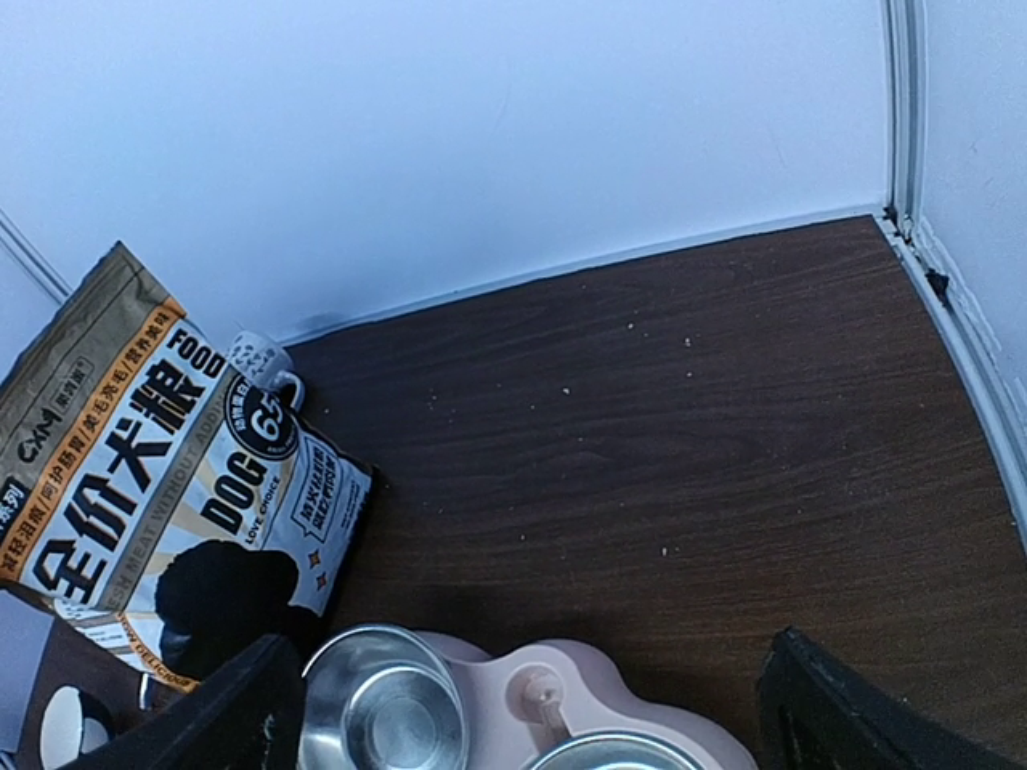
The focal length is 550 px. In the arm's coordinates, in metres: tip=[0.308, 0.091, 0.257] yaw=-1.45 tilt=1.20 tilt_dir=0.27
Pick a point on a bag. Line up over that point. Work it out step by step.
Bag: pixel (180, 514)
Going straight down, the gripper lands at: (671, 743)
Offset right in the picture ≈ -0.269 m
Offset up in the picture ≈ 0.119 m
Picture right, in the arm's axes = (cos(yaw), sin(yaw)) = (cos(-1.45), sin(-1.45)) = (0.121, -0.993)
Picture up, in the arm's axes = (-sin(yaw), cos(yaw)) = (0.993, 0.121)
Move = offset right × picture right + offset up × picture up = -0.269 × (0.121, -0.993) + 0.119 × (0.993, 0.121) = (0.086, 0.282) m
Goal = tip + move = (0.308, 0.091) + (0.086, 0.282) = (0.394, 0.373) m
Distance to move = √(0.086² + 0.282²) = 0.295 m
Lined up to begin with (within 0.02 m)? 0.295 ≥ 0.02, so no
